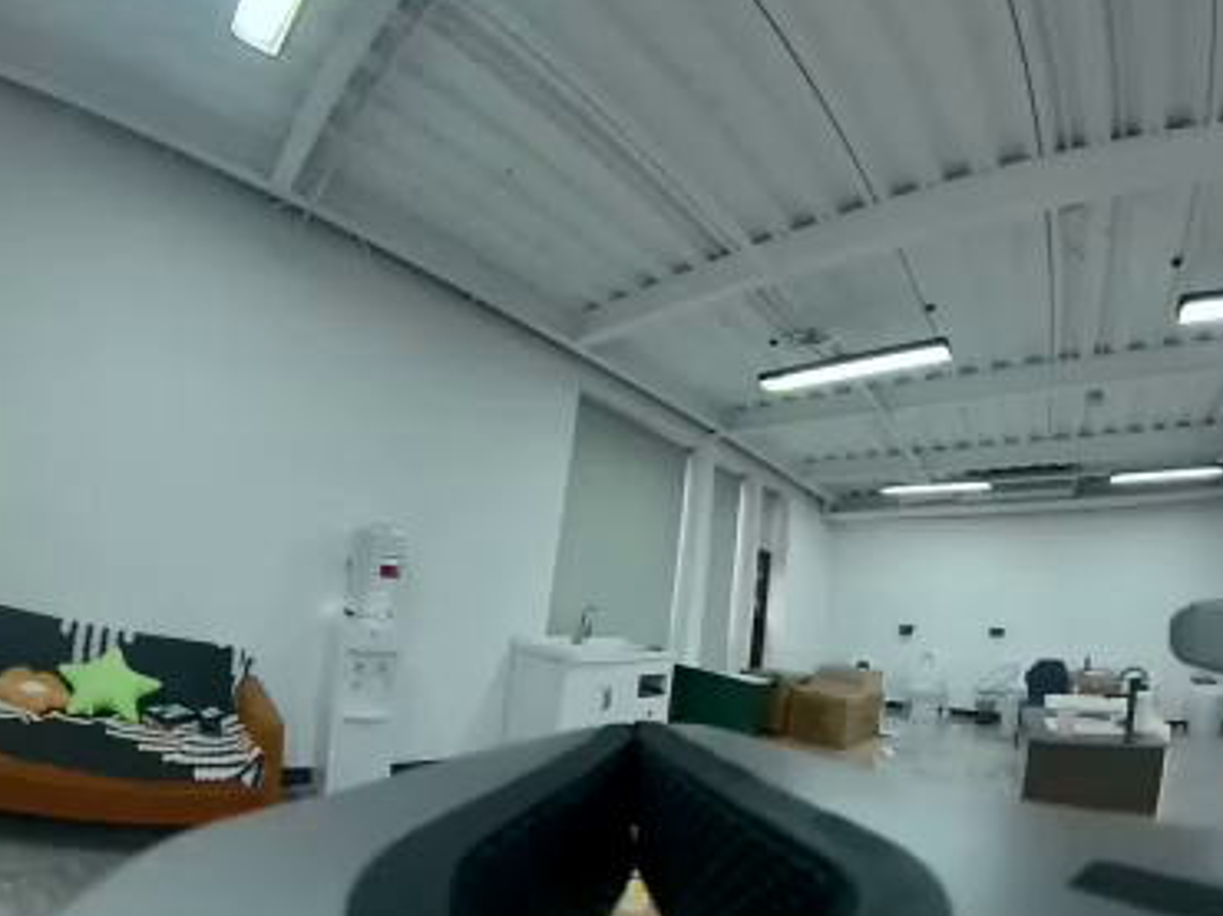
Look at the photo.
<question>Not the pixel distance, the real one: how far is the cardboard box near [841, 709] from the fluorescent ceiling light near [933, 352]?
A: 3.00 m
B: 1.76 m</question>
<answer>A</answer>
